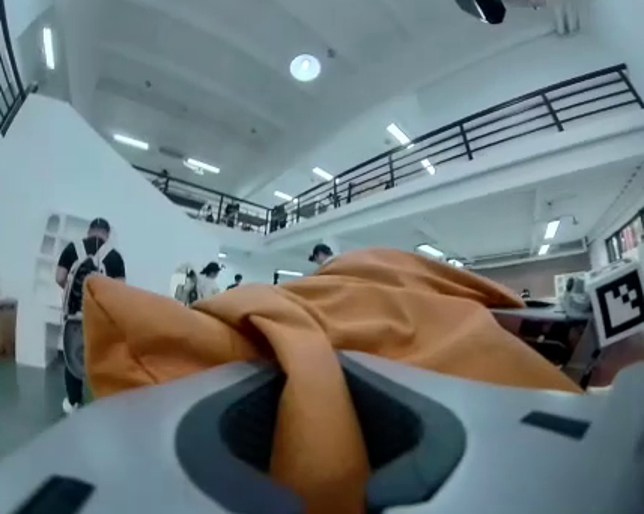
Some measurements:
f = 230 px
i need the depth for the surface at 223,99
around 490.8 centimeters
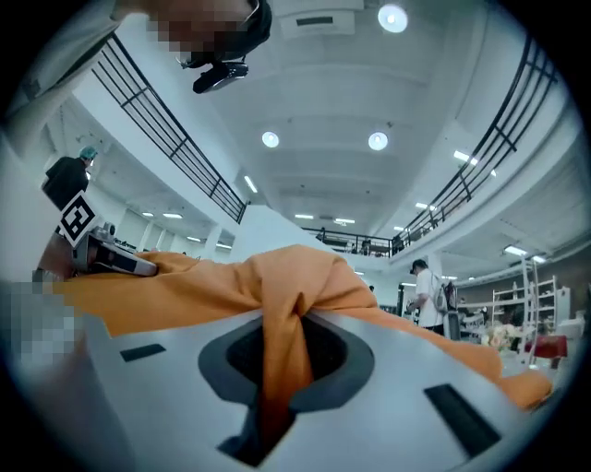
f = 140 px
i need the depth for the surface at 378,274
around 574.1 centimeters
